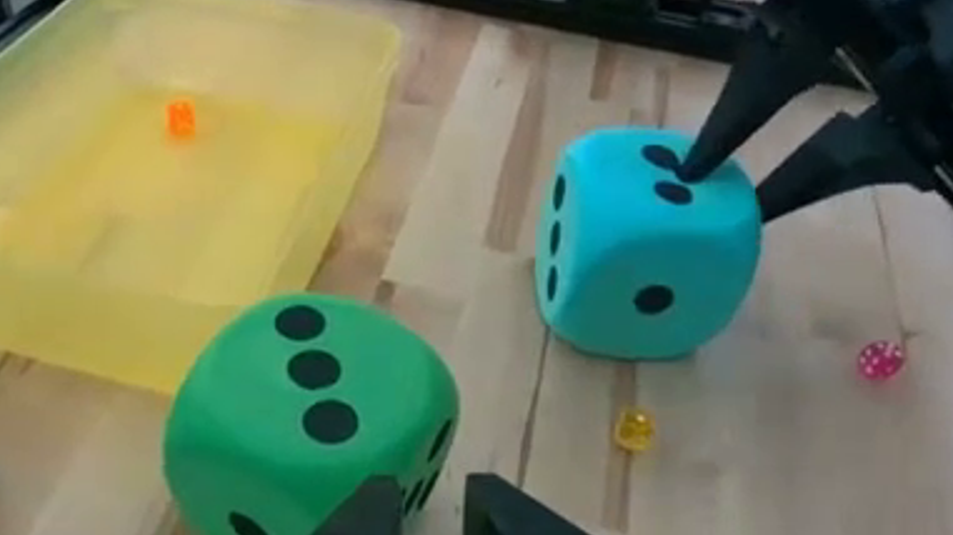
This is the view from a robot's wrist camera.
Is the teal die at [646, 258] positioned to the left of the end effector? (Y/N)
N
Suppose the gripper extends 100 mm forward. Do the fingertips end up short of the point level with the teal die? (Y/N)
Y
